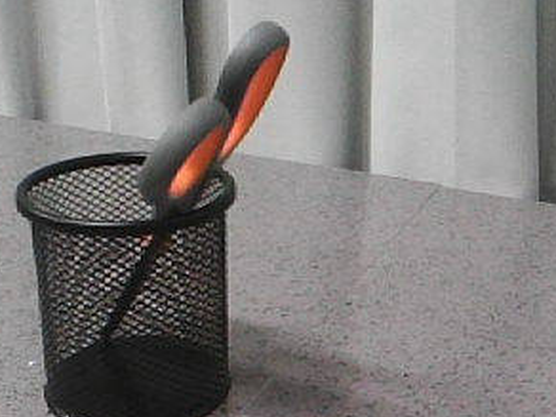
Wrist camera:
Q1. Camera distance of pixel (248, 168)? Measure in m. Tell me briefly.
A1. The camera is separated from pixel (248, 168) by 0.706 metres.

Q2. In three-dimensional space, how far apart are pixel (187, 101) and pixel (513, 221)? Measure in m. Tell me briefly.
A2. Straight-line distance, pixel (187, 101) to pixel (513, 221): 0.295 metres.

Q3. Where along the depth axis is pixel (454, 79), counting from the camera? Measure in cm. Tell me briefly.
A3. Relative to the camera, pixel (454, 79) sits at a depth of 64.6 centimetres.

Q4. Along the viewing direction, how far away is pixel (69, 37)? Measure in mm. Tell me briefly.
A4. Pixel (69, 37) is at a depth of 807 millimetres.

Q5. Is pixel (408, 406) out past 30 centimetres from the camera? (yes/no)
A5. Yes.

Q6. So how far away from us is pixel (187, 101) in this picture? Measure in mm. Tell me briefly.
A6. Pixel (187, 101) is at a depth of 772 millimetres.

